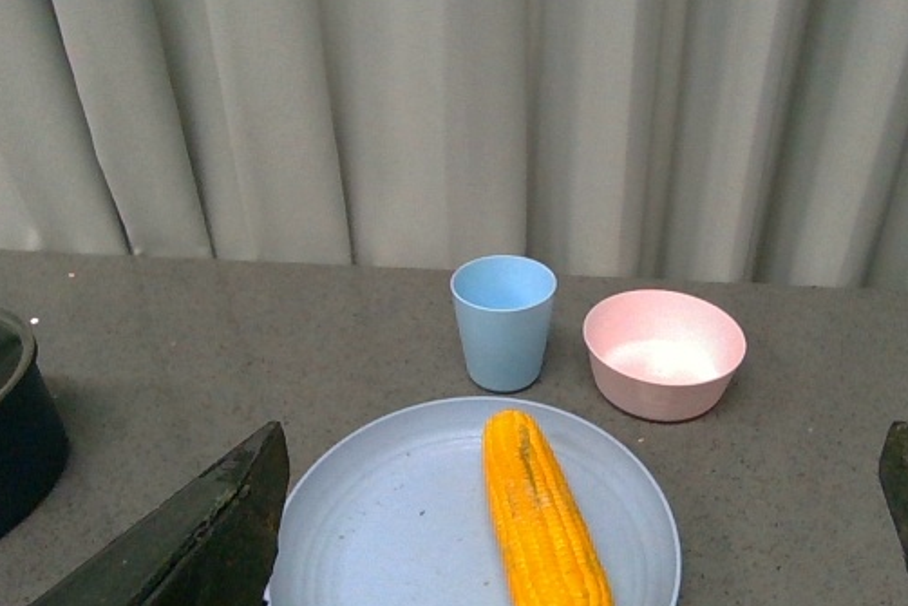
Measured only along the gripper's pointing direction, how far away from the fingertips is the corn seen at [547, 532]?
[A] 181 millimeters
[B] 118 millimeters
A
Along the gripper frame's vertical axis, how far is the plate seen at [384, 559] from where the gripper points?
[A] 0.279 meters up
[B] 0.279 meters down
B
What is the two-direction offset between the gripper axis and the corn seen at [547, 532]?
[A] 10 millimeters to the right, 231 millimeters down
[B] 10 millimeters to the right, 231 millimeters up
A
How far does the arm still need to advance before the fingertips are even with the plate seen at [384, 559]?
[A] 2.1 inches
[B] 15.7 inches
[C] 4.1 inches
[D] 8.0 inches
D
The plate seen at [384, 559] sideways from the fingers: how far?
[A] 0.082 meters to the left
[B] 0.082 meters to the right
A
